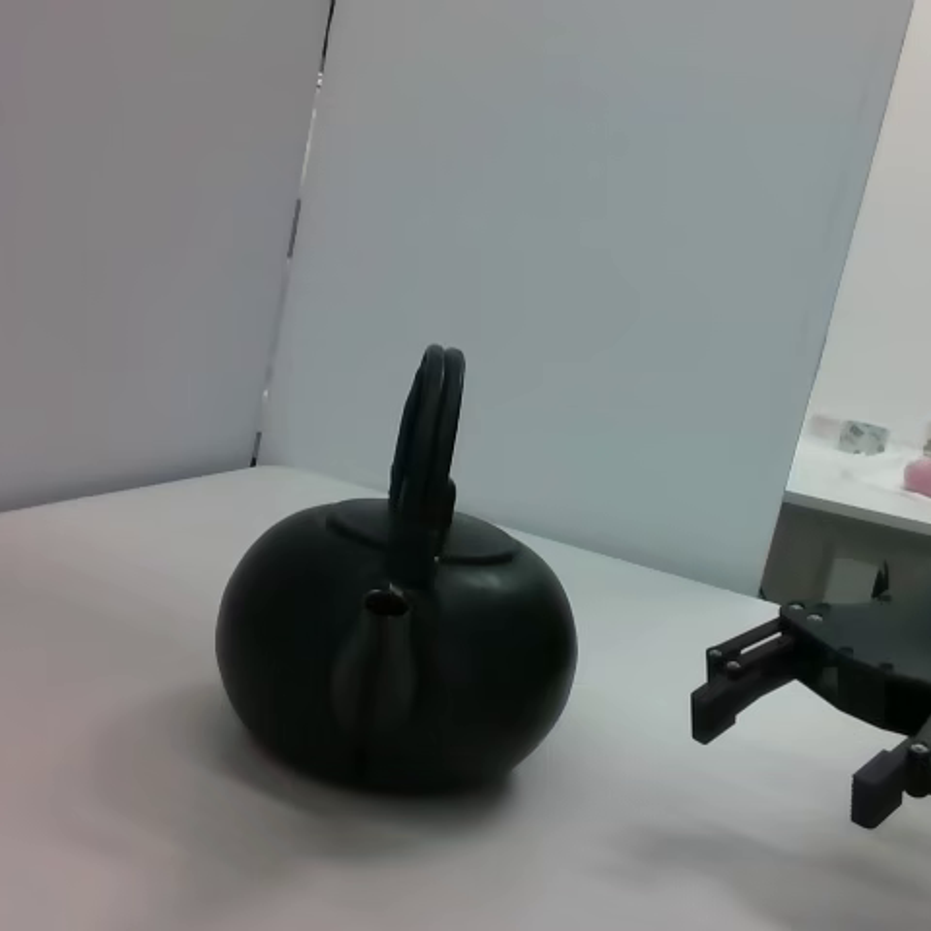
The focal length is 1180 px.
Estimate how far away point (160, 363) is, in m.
0.770
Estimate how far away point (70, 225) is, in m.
0.656
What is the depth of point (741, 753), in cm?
52.8
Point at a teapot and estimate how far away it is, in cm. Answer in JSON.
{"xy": [398, 639], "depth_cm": 34.3}
